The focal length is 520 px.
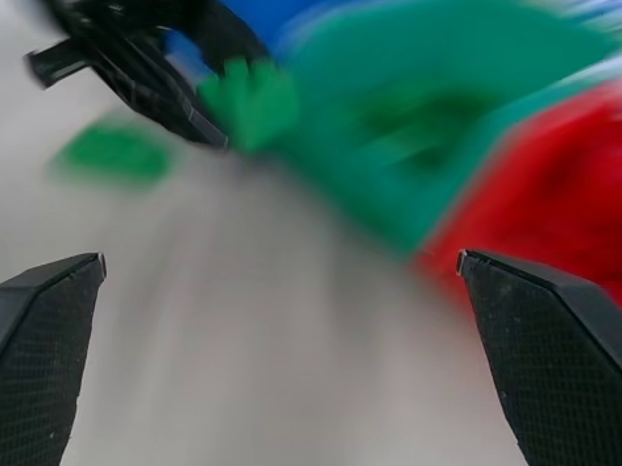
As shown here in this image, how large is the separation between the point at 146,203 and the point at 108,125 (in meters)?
0.07

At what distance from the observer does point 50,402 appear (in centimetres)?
7.2

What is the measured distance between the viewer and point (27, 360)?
0.213ft

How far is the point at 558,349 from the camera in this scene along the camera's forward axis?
0.248 ft

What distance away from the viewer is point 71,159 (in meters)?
0.28

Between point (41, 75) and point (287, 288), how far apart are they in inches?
5.36

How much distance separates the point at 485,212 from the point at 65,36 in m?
0.18

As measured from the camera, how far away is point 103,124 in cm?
30.8

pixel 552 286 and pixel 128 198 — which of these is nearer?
pixel 552 286

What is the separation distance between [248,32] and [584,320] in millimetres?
192

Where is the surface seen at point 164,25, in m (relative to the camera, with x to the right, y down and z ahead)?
(-0.067, -0.094, 0.229)

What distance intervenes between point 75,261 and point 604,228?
0.652 ft

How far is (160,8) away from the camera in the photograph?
0.728 ft

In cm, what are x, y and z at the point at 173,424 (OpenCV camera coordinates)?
(-4.9, 6.9, 18.3)

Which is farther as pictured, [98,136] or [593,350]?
[98,136]

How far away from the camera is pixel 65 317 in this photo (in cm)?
7.9

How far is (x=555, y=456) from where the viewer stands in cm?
7.6

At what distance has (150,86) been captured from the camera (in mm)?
203

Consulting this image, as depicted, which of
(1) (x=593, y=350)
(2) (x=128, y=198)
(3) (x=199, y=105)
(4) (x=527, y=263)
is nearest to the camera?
(1) (x=593, y=350)

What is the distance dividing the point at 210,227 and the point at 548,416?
0.20 m

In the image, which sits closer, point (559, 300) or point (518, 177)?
point (559, 300)

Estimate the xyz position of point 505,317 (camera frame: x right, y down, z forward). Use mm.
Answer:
(32, 14, 90)

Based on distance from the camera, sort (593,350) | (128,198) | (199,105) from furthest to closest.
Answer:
(128,198) → (199,105) → (593,350)
